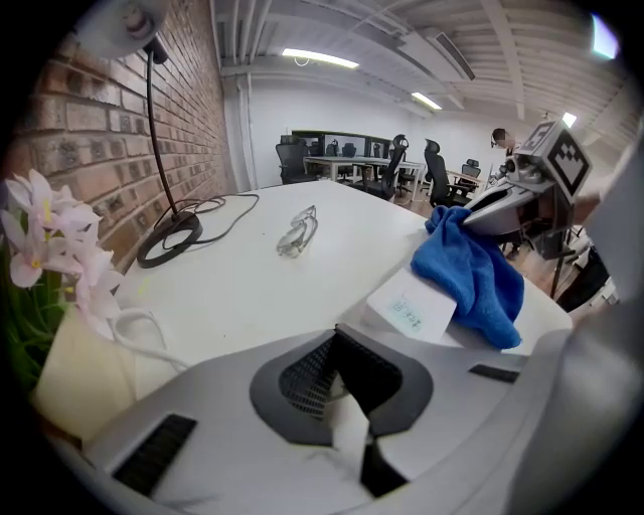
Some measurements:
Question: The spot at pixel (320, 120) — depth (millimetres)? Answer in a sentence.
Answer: The z-distance from the camera to the spot at pixel (320, 120) is 2874 mm.

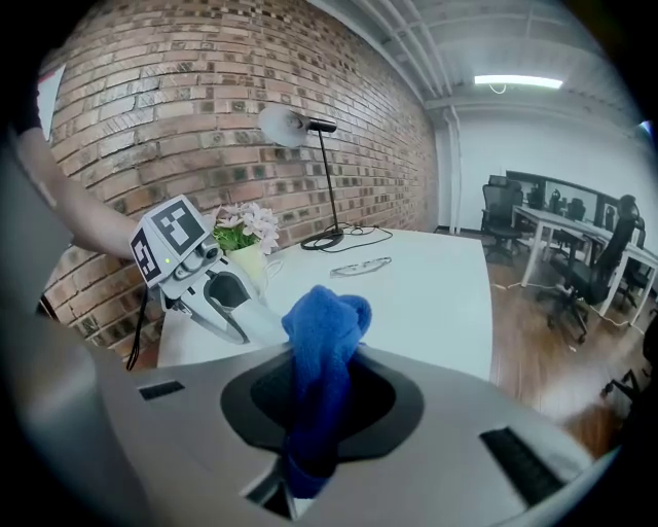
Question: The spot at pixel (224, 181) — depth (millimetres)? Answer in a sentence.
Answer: The z-distance from the camera to the spot at pixel (224, 181) is 387 mm.

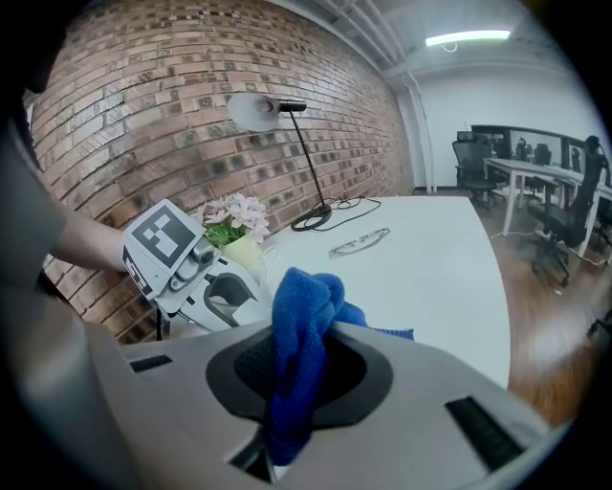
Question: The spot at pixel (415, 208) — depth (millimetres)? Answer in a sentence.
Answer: The z-distance from the camera to the spot at pixel (415, 208) is 372 mm.

